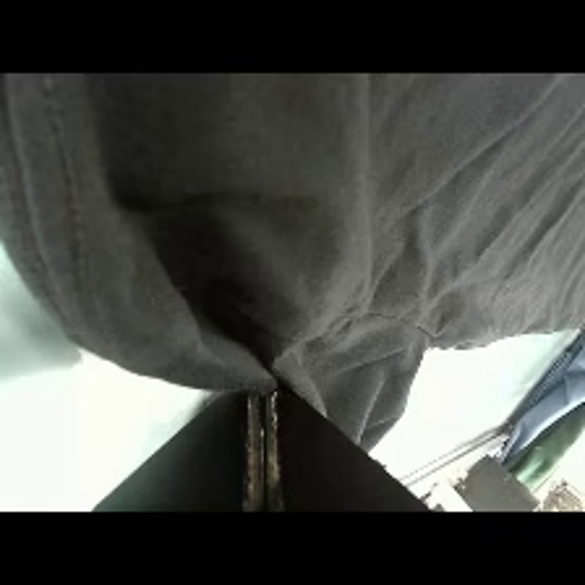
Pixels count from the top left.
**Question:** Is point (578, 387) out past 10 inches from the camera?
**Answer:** Yes.

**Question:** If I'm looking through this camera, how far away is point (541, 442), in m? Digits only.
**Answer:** 0.73

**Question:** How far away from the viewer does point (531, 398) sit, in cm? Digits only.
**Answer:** 68

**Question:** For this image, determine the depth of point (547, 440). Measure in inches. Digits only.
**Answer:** 29

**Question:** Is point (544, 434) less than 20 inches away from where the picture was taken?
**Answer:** No.

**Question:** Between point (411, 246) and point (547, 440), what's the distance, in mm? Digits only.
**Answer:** 612

